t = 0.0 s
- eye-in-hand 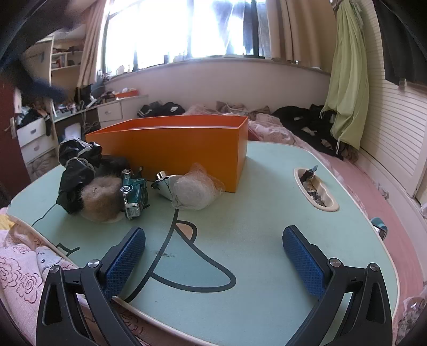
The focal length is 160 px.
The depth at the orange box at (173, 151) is 0.169 metres.
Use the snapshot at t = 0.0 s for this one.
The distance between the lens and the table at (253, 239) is 0.124 metres.
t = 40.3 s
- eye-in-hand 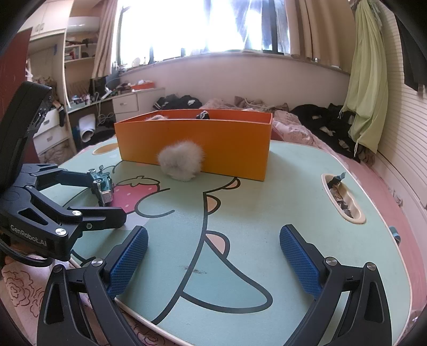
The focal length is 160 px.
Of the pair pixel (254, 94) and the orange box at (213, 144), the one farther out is pixel (254, 94).
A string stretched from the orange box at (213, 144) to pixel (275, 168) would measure 0.100 metres.
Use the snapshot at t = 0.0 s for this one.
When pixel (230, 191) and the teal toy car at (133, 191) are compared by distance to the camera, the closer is the teal toy car at (133, 191).
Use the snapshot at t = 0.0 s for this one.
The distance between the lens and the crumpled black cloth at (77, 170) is 0.132 metres.
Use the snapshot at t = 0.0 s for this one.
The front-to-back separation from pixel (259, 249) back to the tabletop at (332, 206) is 0.036 metres.
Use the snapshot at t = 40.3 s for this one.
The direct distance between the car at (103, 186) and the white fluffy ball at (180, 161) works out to 0.092 metres.
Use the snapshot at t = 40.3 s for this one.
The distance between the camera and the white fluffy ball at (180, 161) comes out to 0.184 metres.
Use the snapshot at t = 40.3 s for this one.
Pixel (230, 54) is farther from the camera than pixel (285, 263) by 0.974 metres.
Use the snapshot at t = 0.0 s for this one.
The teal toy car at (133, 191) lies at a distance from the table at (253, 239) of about 0.113 metres.
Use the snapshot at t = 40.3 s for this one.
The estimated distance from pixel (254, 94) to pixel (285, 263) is 1.354 metres.
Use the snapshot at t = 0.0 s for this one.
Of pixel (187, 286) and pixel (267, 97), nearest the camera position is pixel (187, 286).
